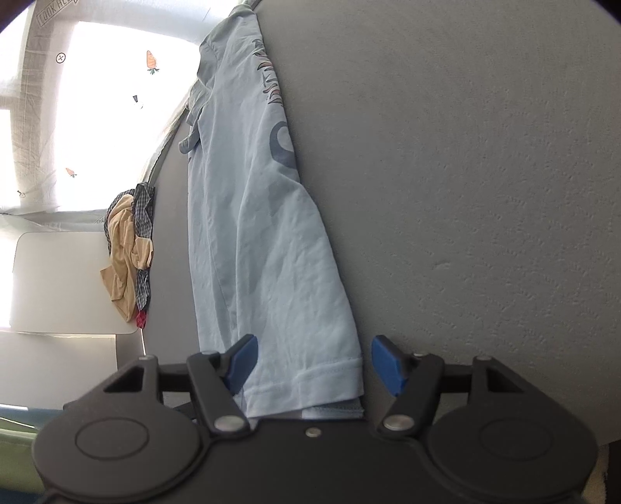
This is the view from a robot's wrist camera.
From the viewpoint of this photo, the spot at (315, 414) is 7.1in away.
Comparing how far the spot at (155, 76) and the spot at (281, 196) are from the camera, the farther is the spot at (155, 76).
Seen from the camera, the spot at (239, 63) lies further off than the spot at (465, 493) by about 11.6in.
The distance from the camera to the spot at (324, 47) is 9.0in.
